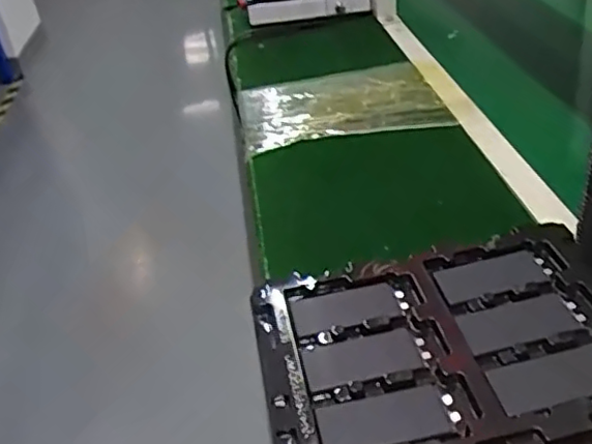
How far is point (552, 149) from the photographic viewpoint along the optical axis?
4.044ft

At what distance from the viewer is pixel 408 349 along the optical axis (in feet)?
1.567

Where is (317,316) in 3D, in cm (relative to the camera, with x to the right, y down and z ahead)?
(1.7, 7.5, 52.8)

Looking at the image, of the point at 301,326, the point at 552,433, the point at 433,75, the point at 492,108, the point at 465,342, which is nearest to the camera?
the point at 552,433

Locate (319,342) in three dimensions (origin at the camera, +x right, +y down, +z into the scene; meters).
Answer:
(0.018, 0.092, 0.505)

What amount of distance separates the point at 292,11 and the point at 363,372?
3.222 ft

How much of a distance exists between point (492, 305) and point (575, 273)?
0.075 meters

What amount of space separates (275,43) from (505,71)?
44.2 cm

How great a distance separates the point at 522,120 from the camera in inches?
48.12

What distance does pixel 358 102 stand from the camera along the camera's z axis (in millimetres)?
991

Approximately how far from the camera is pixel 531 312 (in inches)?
19.35

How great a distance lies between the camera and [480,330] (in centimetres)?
48.2

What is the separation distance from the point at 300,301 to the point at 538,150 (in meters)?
0.842

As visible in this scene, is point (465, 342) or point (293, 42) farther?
point (293, 42)

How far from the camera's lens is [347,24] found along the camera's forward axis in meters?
1.327

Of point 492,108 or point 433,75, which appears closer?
point 433,75

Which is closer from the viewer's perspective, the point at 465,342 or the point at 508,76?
the point at 465,342

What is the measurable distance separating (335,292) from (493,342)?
5.33 inches

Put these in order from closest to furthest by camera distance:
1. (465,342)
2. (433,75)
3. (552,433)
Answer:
1. (552,433)
2. (465,342)
3. (433,75)

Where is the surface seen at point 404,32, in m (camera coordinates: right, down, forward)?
(0.202, -0.353, 1.249)

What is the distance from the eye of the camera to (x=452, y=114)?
0.926 m

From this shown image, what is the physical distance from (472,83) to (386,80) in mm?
243

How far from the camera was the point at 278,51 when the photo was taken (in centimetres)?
131.8
